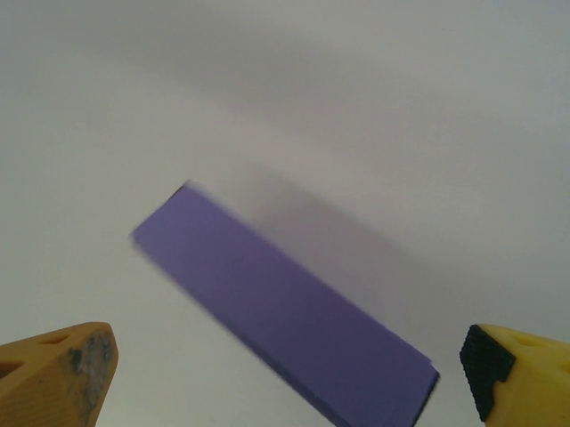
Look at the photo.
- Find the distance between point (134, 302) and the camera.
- About 10.4 in.
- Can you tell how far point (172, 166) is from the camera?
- About 12.3 in.
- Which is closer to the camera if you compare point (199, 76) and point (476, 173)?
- Point (476, 173).
